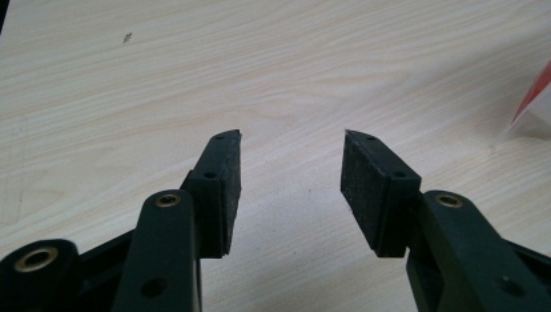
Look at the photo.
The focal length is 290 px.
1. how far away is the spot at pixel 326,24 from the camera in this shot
around 24.8 centimeters
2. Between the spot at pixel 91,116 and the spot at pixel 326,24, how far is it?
around 19.9 centimeters
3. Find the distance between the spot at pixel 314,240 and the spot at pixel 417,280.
around 7.4 centimeters
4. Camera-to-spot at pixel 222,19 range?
around 26.0 centimeters
